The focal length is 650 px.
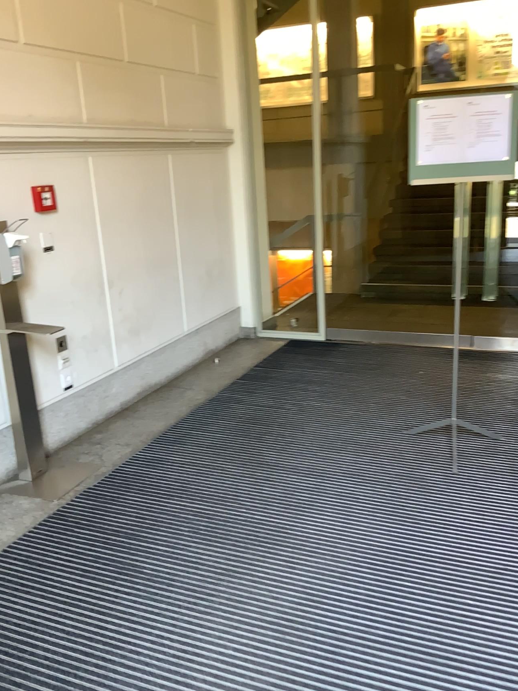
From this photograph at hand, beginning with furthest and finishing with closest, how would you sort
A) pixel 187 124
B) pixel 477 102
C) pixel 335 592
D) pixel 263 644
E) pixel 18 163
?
pixel 187 124
pixel 18 163
pixel 477 102
pixel 335 592
pixel 263 644

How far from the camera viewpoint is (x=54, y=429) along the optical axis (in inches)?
148

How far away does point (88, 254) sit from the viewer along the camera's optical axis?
3867mm

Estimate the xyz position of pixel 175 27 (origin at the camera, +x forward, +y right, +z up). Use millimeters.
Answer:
(4611, -598, 2280)

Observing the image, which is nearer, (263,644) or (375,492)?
(263,644)

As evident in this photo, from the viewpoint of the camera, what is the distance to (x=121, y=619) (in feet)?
7.59

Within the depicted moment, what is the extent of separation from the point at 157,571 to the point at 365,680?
0.95m

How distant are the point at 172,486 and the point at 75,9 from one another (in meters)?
2.71

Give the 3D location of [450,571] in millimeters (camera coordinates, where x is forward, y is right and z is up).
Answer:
(2474, 733, -865)

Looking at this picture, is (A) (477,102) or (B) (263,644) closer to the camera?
(B) (263,644)

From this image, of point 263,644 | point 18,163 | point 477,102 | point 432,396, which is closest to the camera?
point 263,644

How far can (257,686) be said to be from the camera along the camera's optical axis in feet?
6.57

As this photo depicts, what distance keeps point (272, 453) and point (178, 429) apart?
2.24 ft

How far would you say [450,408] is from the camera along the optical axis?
3378 mm

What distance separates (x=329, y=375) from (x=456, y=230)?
1.73 meters

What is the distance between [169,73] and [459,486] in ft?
11.1

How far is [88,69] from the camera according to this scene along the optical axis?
3750mm

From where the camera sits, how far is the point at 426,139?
10.2 feet

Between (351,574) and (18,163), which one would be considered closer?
(351,574)

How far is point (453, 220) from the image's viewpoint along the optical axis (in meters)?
3.24

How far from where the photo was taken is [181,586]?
2479 millimetres

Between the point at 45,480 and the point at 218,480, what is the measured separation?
904 millimetres

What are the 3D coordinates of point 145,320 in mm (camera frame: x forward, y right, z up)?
(4463, -785, 171)
